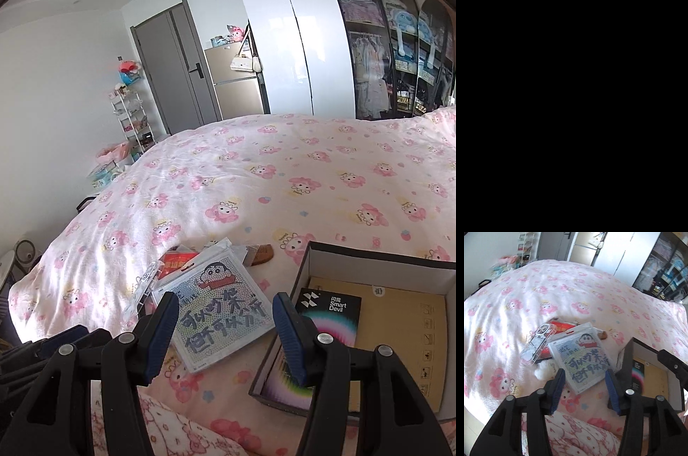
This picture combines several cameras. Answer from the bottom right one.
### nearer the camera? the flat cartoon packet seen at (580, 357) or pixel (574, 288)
The flat cartoon packet seen at (580, 357)

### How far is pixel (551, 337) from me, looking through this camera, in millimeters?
328 millimeters

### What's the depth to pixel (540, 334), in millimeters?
340 millimeters

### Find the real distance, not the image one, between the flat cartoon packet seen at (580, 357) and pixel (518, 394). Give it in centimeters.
21.0 centimeters

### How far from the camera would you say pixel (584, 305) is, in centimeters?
51.5 centimeters

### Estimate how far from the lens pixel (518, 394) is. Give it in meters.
0.232 meters

